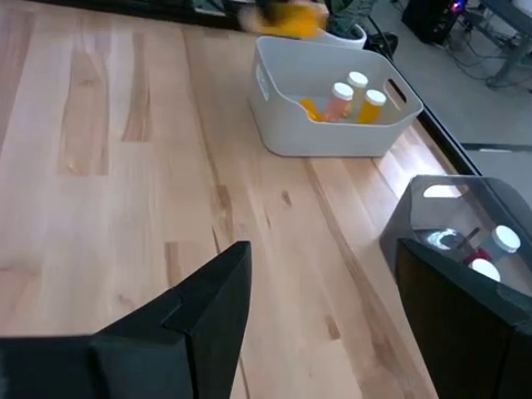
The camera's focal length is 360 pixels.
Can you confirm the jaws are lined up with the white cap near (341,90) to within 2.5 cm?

No.

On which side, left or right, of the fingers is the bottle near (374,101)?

Right.

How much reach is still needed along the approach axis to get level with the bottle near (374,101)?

37.0 cm.

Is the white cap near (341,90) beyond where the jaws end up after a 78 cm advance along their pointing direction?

No.

